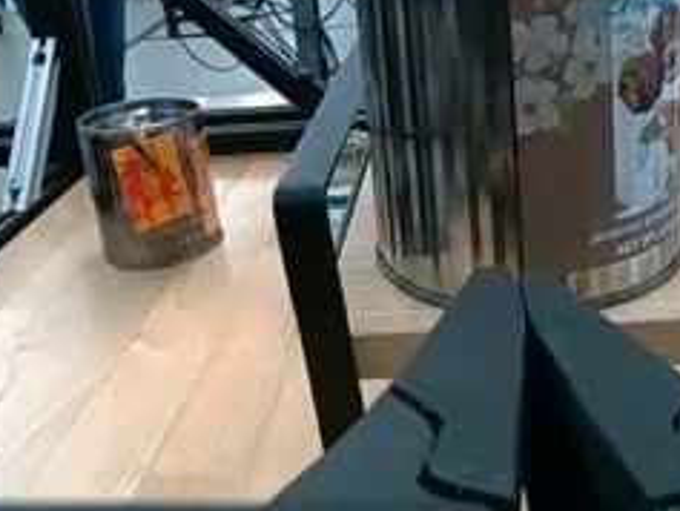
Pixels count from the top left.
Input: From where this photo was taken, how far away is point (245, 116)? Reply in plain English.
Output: Roughly 787mm from the viewpoint.
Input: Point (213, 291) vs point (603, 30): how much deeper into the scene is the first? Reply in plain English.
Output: 388mm, approximately.
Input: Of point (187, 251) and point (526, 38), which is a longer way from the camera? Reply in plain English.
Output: I'd go with point (187, 251).
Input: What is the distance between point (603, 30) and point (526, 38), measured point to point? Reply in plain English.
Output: It's about 15mm.
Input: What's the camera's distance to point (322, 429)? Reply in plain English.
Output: 206mm or so.
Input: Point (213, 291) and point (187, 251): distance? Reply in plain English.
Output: Roughly 49mm.
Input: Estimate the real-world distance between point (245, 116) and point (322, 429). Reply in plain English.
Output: I get 606mm.
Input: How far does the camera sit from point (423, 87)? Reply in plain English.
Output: Estimated at 183mm.
